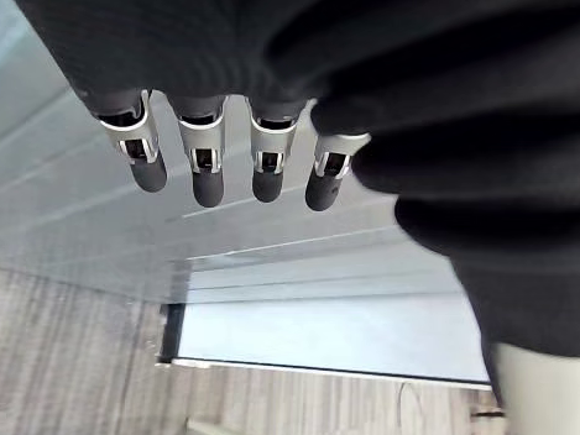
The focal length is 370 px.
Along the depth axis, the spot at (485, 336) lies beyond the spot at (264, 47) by 39 mm.
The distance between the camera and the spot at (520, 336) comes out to 102 mm.
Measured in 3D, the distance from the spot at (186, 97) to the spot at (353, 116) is 52 mm.
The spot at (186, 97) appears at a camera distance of 103 mm.
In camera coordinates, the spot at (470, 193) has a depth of 66 mm.
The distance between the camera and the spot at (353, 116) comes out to 72 mm.
